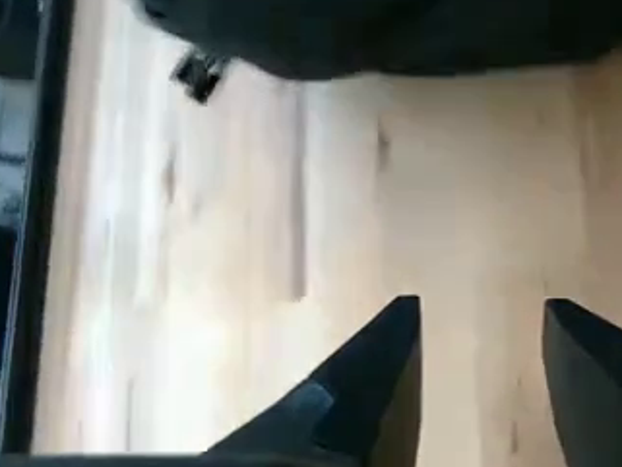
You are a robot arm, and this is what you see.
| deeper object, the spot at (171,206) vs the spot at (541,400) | The spot at (171,206). |
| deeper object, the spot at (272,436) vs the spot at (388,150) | The spot at (388,150). |
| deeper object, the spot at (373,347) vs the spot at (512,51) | The spot at (512,51). |
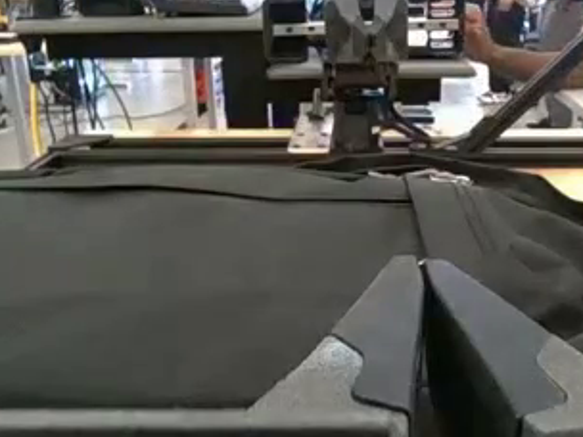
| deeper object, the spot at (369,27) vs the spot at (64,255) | The spot at (369,27). |
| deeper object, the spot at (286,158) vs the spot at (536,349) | The spot at (286,158). |
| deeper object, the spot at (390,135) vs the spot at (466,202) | The spot at (390,135). |
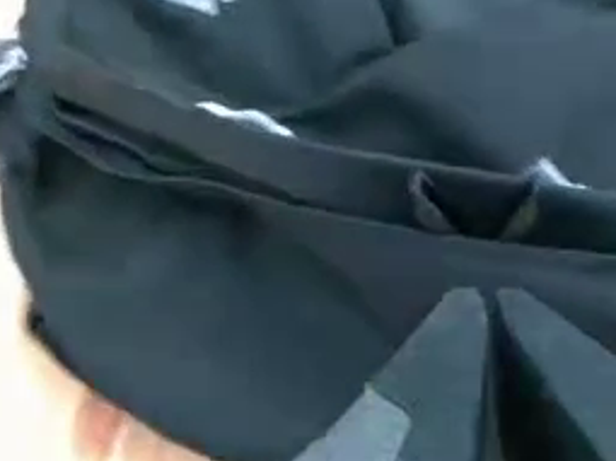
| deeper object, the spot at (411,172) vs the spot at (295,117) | The spot at (295,117). |
